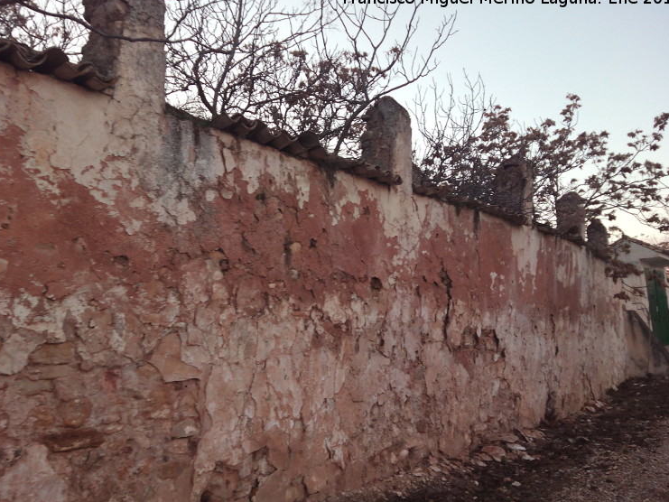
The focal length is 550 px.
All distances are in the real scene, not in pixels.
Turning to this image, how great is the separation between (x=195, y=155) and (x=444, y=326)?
3.09 metres

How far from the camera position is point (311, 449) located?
3924mm

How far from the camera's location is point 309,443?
391 centimetres

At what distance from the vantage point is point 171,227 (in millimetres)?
3168

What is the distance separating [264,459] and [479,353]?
3004 mm

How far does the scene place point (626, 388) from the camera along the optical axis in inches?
379

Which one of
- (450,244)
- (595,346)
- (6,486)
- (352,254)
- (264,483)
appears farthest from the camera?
(595,346)

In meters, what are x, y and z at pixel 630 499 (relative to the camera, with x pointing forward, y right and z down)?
(4.58, 2.49, 2.09)

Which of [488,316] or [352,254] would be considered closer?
[352,254]

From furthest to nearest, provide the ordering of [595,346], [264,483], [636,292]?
[636,292] → [595,346] → [264,483]

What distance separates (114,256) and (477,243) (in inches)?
161

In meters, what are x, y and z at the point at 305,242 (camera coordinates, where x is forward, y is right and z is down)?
(4.01, -0.21, -0.06)

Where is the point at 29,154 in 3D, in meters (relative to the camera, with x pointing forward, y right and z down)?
(2.62, -1.45, -0.46)

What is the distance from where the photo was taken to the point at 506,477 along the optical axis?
201 inches

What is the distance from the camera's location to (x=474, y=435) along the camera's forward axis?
5.64 metres

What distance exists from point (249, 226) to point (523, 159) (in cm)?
581

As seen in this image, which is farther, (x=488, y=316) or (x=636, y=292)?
(x=636, y=292)

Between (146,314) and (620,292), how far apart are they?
9614mm

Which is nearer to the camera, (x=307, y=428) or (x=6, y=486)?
(x=6, y=486)

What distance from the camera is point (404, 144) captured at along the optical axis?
5157 millimetres

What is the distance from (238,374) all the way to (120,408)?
2.60ft

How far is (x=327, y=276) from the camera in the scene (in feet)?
13.6

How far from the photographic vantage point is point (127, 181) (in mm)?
2981
